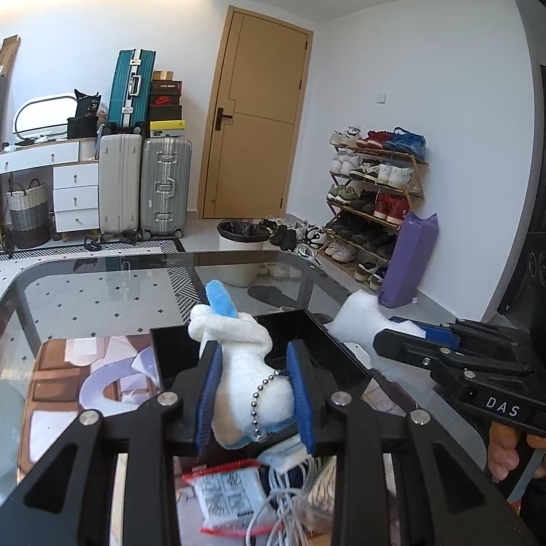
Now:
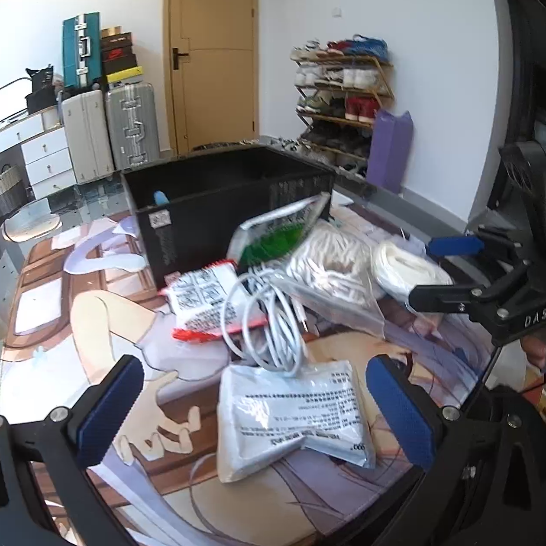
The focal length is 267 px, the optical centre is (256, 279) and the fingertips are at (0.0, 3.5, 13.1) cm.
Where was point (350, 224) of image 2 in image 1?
[369, 400]
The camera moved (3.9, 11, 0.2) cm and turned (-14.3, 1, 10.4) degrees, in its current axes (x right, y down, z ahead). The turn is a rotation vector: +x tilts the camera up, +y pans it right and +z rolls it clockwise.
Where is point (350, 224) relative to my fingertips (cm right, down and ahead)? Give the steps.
Match in image 1: (369, 400)
Lens distortion: too large to triangulate
Estimated depth ≈ 29.7 cm
Right of the camera ≈ 11.1 cm
Down from the camera ≈ -6.5 cm
Offset = (right, down, depth) − fingertips = (11.1, -6.5, 29.7) − (0.0, 3.5, 13.1) = (11.1, -10.0, 16.6) cm
If I closed now, would that point be between the fingertips? no
